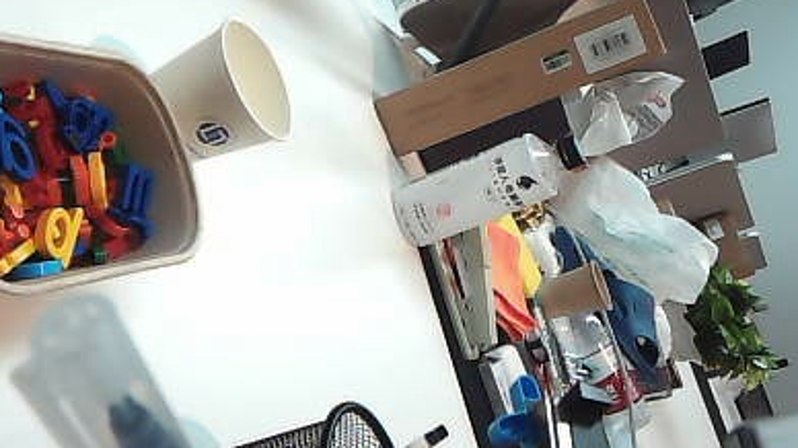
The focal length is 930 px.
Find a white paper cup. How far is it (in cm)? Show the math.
Location: (225, 87)
Endpoints: (199, 41), (251, 144)
Size in pixels = sqrt((251 - 199)**2 + (144 - 41)**2) = 115 px
Real size ~ 6.4 cm
Distance = focal length * real size / size in pixels = 930 * 6.4 / 115 = 51.8 cm
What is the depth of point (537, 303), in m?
1.34
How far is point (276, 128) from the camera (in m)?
0.54
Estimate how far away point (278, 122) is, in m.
0.55
